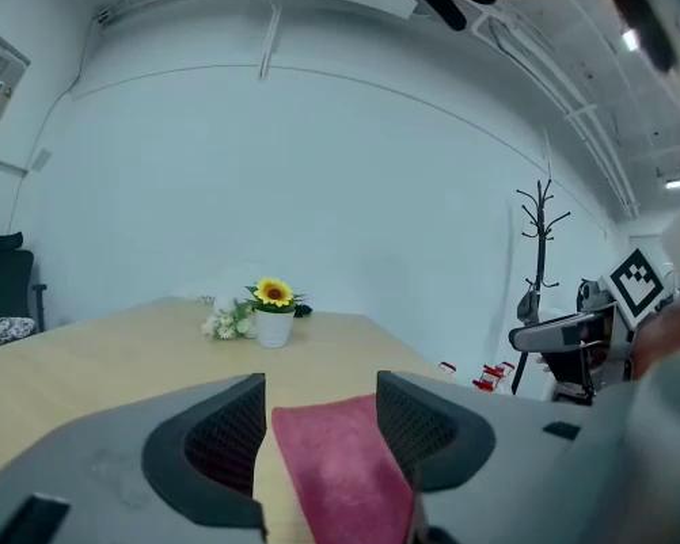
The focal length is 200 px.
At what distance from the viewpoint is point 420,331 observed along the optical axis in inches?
45.14

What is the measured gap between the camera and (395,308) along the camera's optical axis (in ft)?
3.605

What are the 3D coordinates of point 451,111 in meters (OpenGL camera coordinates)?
(0.807, 1.122, -1.161)

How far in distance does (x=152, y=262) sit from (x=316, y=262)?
32.83 inches

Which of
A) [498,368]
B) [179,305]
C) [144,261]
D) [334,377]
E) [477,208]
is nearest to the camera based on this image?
[334,377]

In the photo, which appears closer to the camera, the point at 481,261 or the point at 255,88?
the point at 255,88

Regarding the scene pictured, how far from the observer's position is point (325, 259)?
992 millimetres

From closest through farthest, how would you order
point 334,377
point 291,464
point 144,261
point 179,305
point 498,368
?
point 291,464 → point 334,377 → point 179,305 → point 144,261 → point 498,368

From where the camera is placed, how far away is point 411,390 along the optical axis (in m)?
0.071

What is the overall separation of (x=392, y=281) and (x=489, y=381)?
855 mm

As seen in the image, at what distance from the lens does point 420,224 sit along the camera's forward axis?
111.0cm

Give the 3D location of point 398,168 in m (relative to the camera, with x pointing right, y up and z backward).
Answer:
(0.330, 0.571, -1.066)

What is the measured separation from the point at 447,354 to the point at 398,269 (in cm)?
67.4

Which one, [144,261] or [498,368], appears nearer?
[144,261]

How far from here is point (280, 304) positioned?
1.509ft

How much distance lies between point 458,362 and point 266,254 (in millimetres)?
1375

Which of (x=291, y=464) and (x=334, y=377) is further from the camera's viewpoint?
(x=334, y=377)

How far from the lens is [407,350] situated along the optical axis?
1.957 ft

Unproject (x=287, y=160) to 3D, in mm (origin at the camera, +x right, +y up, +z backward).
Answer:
(-253, 554, -923)

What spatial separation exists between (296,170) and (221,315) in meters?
0.775

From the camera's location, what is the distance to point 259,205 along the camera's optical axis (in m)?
0.904

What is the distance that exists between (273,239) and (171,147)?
30.02 inches

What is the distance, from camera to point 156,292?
31.09 inches
